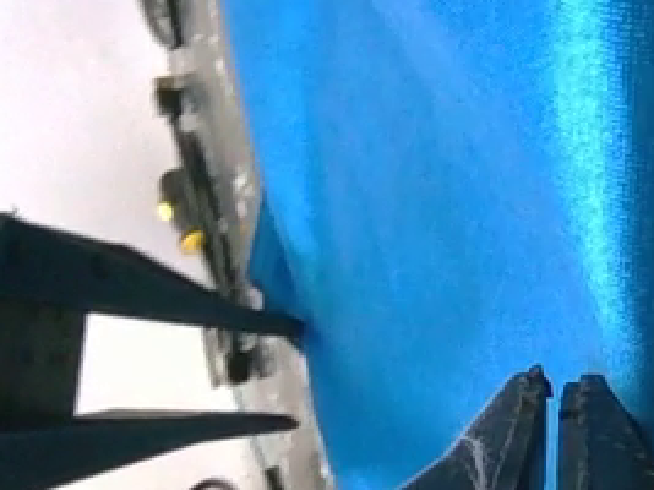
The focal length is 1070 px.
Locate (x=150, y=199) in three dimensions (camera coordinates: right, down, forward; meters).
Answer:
(-0.116, -0.031, 0.795)

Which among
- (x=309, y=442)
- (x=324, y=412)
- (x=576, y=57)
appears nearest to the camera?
(x=576, y=57)

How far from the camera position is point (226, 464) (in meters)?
0.829

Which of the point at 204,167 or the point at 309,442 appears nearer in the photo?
the point at 309,442

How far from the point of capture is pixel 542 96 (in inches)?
4.67

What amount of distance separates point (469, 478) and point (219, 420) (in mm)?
285

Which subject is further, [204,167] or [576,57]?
[204,167]

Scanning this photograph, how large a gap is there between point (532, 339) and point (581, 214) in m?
0.054

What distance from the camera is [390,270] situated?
0.252m

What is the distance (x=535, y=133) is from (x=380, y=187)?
0.116 metres

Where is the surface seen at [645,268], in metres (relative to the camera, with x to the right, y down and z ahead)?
(0.034, 0.002, 0.112)

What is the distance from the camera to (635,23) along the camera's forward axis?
3.90 inches

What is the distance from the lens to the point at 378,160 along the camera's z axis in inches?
9.45

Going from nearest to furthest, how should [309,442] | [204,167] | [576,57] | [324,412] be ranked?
1. [576,57]
2. [324,412]
3. [309,442]
4. [204,167]

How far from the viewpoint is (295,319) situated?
0.379 meters

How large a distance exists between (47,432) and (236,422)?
67 millimetres

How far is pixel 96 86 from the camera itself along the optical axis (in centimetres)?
74.4

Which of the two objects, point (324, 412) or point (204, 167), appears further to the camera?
point (204, 167)

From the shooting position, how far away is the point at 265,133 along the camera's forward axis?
0.334 metres

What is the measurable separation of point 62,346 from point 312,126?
13.6 cm

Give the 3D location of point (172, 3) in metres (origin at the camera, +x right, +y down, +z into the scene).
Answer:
(-0.073, -0.122, 0.578)

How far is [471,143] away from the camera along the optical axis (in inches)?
6.74
